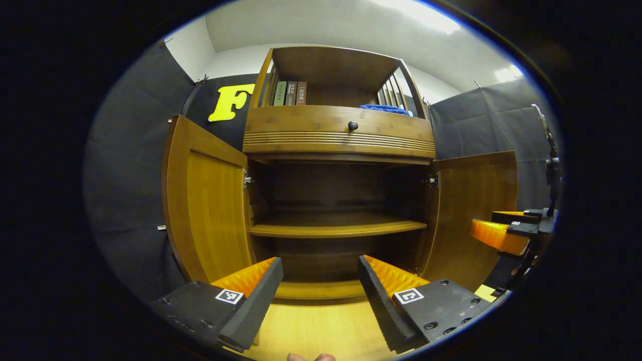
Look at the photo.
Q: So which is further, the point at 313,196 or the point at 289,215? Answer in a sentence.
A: Ranking the point at 313,196 and the point at 289,215 by depth, the farther comes out as the point at 313,196.
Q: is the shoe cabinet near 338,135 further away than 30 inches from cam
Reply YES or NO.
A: NO
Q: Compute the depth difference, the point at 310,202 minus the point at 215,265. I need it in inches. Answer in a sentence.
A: The difference in camera distance, the point at 310,202 minus the point at 215,265, is 21.7 inches.
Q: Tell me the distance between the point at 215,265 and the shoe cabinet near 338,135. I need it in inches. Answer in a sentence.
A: distance from the point at 215,265 to the shoe cabinet near 338,135 is roughly 16.0 inches
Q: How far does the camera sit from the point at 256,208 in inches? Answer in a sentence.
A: The depth of the point at 256,208 is 17.4 inches.
